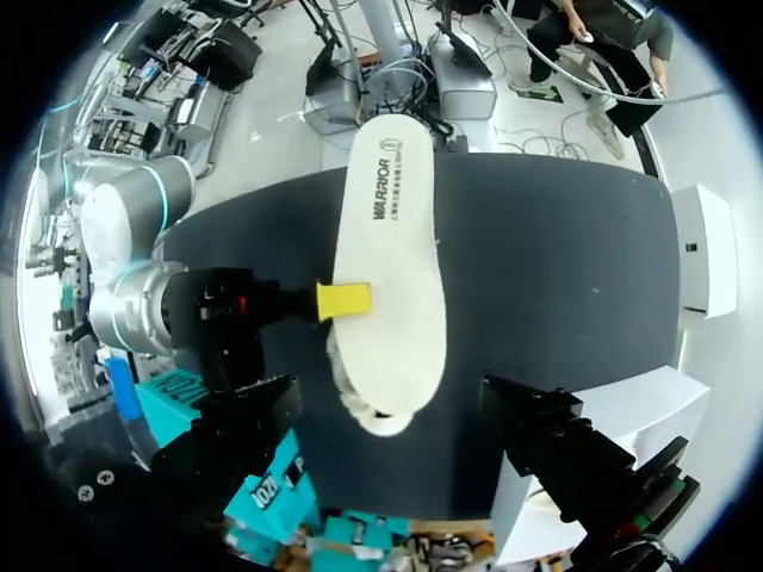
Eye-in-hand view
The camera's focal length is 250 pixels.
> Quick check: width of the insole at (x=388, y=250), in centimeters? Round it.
Approx. 8 centimeters
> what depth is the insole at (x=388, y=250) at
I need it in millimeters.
Approx. 179 millimeters
